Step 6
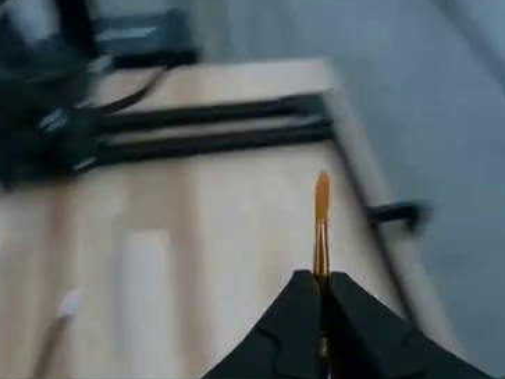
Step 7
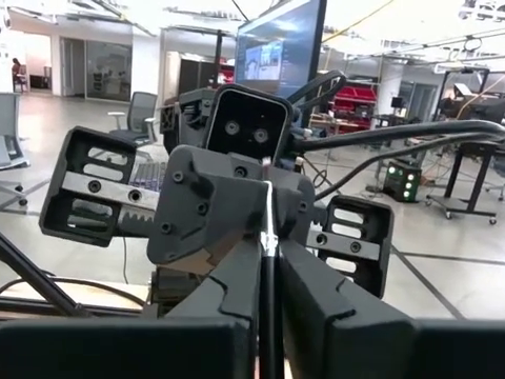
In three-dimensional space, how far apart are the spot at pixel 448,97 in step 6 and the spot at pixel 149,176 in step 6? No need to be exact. roughly 6 feet
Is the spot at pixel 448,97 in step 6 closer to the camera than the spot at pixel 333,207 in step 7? no
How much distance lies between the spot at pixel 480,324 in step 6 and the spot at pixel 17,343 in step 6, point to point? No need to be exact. roughly 4 feet
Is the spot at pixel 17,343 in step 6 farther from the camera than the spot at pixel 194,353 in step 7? yes
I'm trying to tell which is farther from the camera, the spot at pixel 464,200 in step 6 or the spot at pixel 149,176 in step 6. the spot at pixel 464,200 in step 6
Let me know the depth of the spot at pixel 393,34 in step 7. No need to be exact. roughly 17 feet
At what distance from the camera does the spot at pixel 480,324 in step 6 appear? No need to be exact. roughly 4 feet
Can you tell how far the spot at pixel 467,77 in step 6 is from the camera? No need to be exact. roughly 7 feet
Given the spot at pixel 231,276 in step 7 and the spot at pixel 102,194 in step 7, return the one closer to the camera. the spot at pixel 231,276 in step 7
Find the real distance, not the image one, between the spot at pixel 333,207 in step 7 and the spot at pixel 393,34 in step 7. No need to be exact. roughly 19 feet
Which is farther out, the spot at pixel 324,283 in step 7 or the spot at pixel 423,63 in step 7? the spot at pixel 423,63 in step 7
